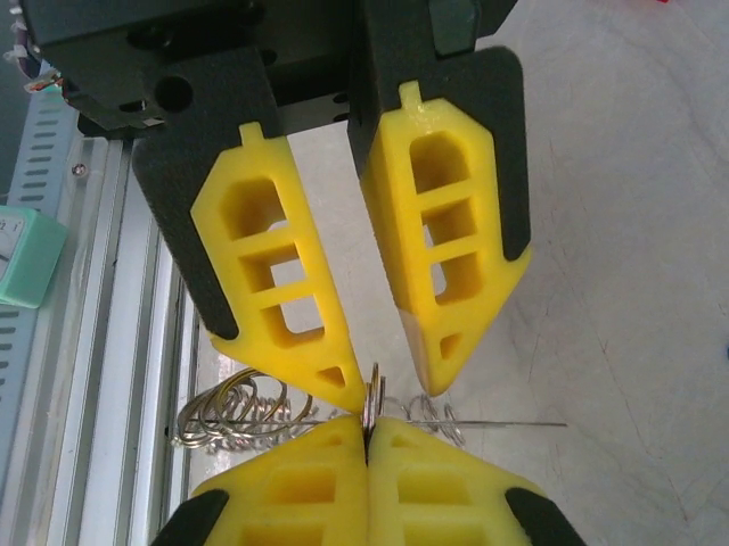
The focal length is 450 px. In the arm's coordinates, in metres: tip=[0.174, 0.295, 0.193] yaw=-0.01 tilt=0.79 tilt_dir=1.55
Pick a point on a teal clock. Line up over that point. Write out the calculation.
Teal clock: pixel (31, 238)
Going straight down, the gripper lands at: (364, 434)
Gap right in the picture ≈ -0.210 m
Gap up in the picture ≈ 0.120 m
Picture right, in the arm's axes = (cos(yaw), sin(yaw)) = (cos(-0.01), sin(-0.01)) = (1.000, -0.010)
Picture up, in the arm's axes = (-sin(yaw), cos(yaw)) = (0.010, 1.000)
Move = gap right × picture right + gap up × picture up = -0.210 × (1.000, -0.010) + 0.120 × (0.010, 1.000) = (-0.209, 0.122) m
New position = tip + move = (0.174, 0.295) + (-0.209, 0.122) = (-0.035, 0.417) m
Distance to move = √((-0.209)² + 0.122²) = 0.242 m
Lined up before moving (within 0.02 m)? 0.242 ≥ 0.02, so no
